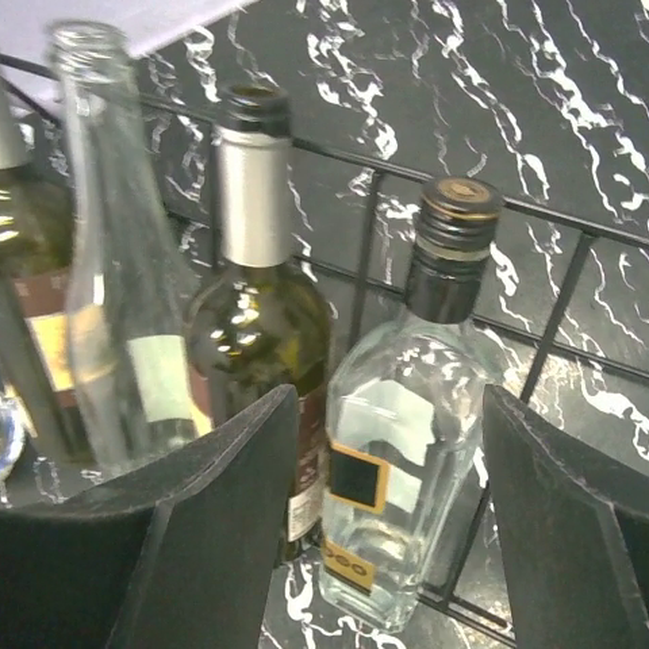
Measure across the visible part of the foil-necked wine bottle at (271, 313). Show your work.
Actual size ~ 6.7 cm
Edges: (189, 309), (331, 316)
Size in the image = sqrt((331 - 189)**2 + (316 - 309)**2) = 142 px
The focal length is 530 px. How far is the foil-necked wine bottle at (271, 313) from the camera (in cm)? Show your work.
Distance from the camera = focal length * actual size / size in the image = 530 * 6.7 / 142 = 25.0 cm
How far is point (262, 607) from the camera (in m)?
0.112
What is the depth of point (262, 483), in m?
0.109
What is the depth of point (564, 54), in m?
0.432
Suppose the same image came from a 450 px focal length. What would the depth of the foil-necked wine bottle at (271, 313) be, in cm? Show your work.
Distance from the camera = focal length * actual size / size in the image = 450 * 6.7 / 142 = 21.2 cm
